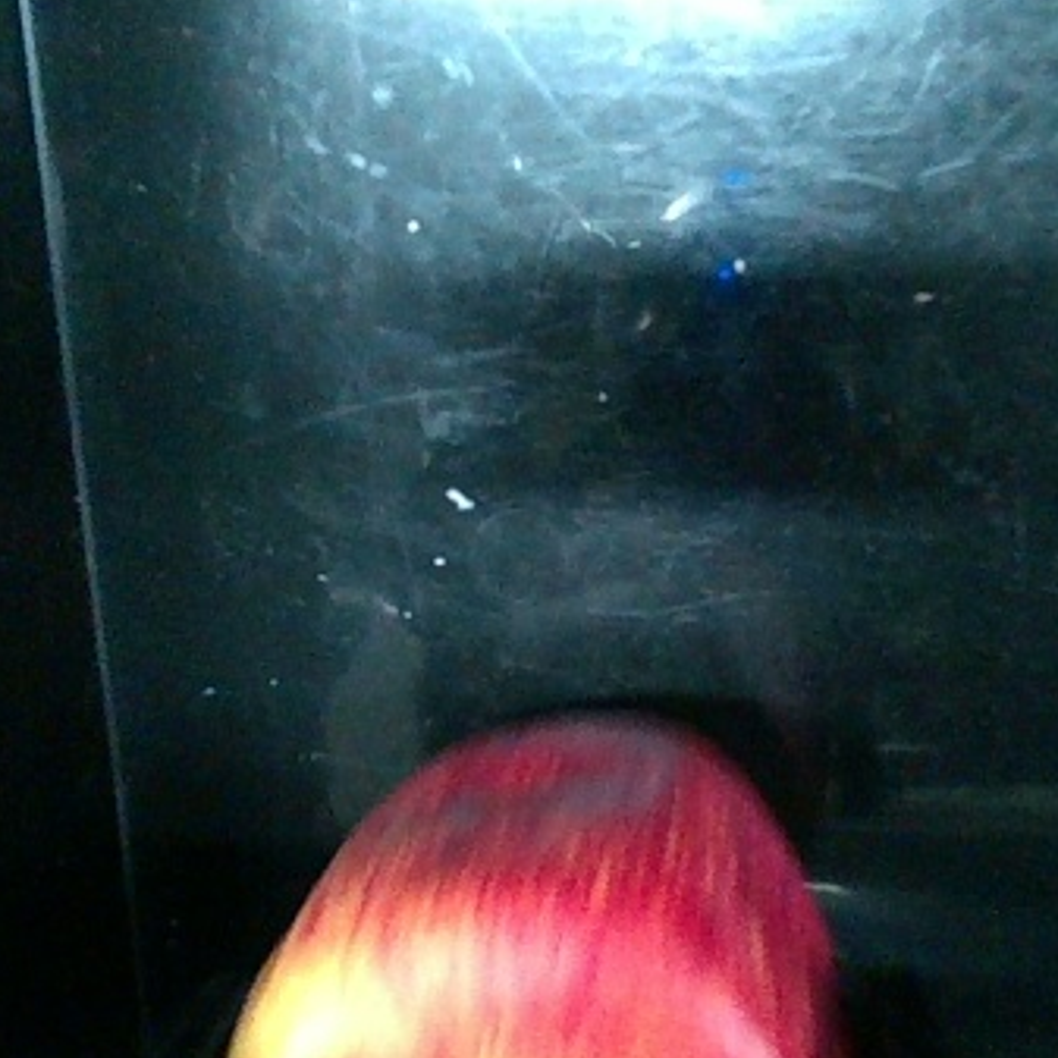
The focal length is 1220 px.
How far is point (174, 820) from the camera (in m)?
0.184
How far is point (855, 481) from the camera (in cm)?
15.7
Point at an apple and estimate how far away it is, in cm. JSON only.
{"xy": [544, 1031], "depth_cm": 11.6}
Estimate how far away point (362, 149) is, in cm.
14.9
